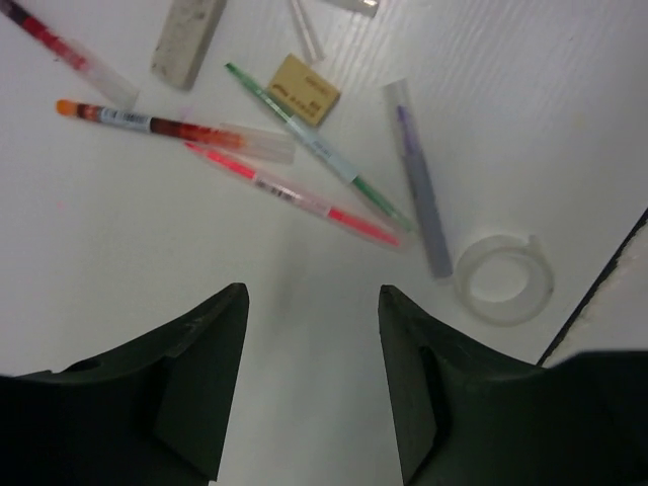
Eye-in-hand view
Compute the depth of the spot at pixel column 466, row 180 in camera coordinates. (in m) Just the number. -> 0.221
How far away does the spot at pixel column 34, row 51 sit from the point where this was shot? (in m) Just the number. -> 0.224
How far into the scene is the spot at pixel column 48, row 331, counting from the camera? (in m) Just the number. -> 0.293
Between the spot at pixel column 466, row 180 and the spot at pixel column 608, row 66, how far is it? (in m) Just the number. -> 0.085
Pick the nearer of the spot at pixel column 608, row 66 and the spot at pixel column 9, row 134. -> spot at pixel column 608, row 66
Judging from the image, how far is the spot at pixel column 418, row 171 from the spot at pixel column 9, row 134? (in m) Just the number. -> 0.251
